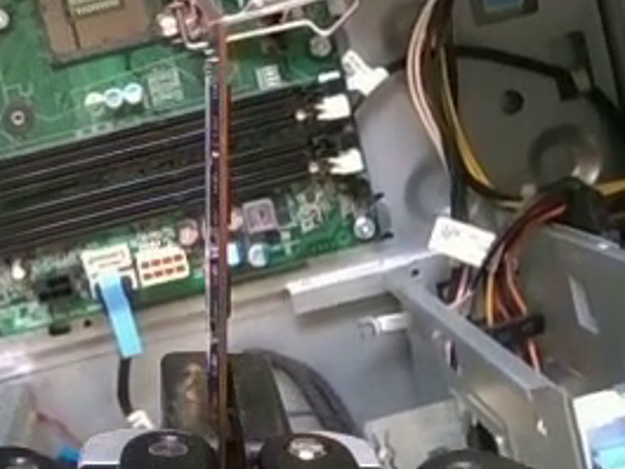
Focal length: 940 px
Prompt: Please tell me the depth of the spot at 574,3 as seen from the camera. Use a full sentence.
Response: The camera sees the spot at 574,3 at a depth of 382 mm.

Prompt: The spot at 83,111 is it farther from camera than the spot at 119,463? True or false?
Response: true

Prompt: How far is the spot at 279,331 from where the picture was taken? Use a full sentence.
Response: The picture puts the spot at 279,331 at a depth of 387 mm.

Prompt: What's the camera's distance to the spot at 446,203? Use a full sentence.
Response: The camera is separated from the spot at 446,203 by 386 mm.

